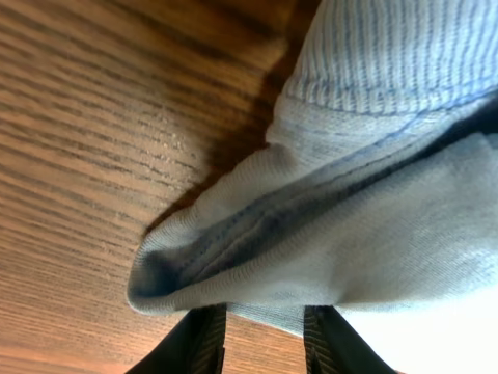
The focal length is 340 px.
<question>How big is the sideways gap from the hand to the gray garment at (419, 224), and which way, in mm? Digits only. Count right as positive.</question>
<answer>+33</answer>
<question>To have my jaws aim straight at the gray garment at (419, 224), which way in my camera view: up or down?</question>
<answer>up</answer>
